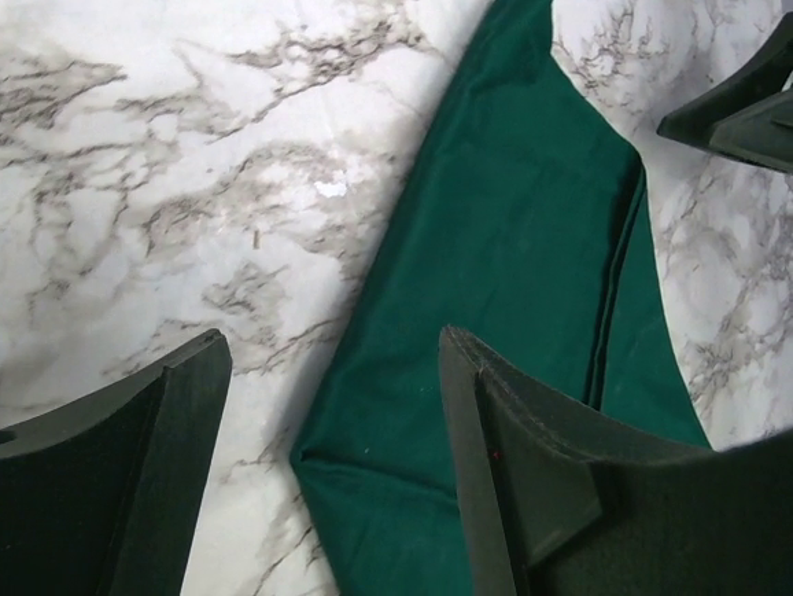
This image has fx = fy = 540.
lateral delta fingertips to the green cloth located at column 516, row 242 94 millimetres right
Along the direction of approach, how far does the green cloth located at column 516, row 242 lie ahead of the tips? 118 millimetres
